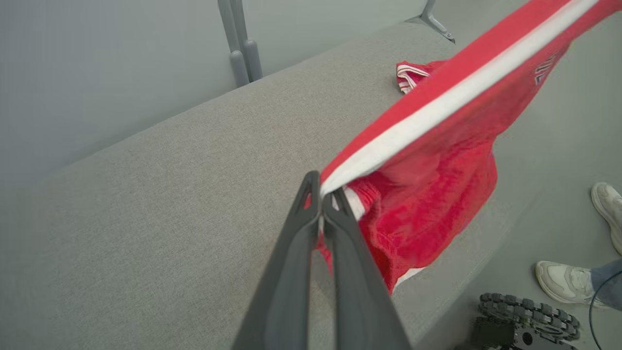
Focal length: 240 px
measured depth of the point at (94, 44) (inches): 13.4
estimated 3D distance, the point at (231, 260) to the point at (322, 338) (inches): 5.7
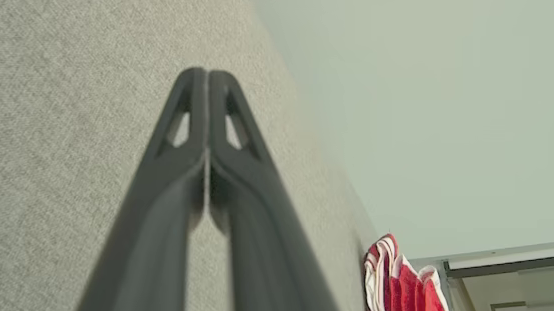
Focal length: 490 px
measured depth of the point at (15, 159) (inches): 6.8
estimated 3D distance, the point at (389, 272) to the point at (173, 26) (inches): 16.1
